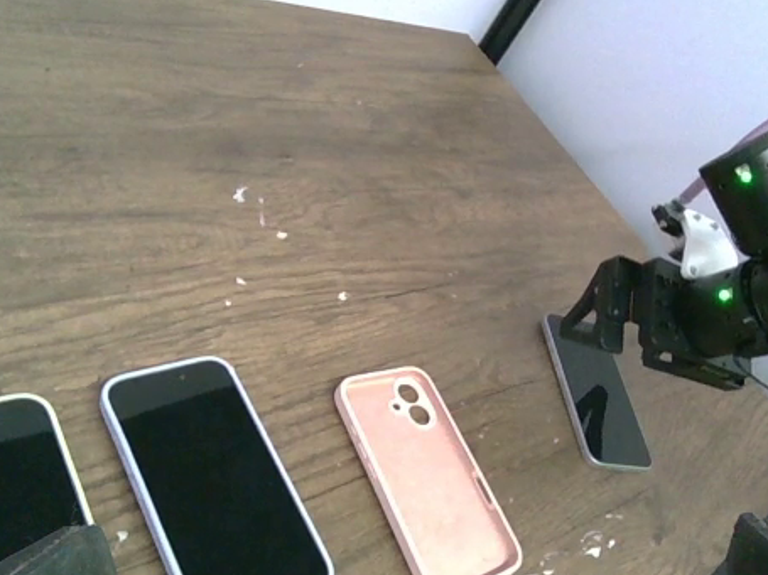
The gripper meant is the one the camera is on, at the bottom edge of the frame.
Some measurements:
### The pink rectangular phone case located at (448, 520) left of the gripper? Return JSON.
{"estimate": false}

